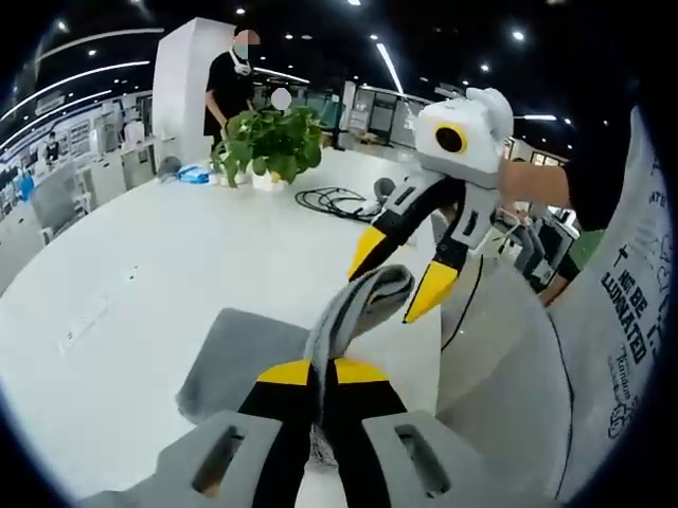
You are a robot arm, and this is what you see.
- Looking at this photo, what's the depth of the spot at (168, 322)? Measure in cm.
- It's roughly 28.1cm from the lens.
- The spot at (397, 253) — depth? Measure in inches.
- Around 21.4in.
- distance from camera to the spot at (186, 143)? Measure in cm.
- 225.8cm or so.
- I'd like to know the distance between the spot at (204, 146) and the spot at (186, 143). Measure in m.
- It's about 0.316m.
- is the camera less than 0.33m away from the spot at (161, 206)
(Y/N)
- N
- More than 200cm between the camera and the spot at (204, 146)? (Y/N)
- Y
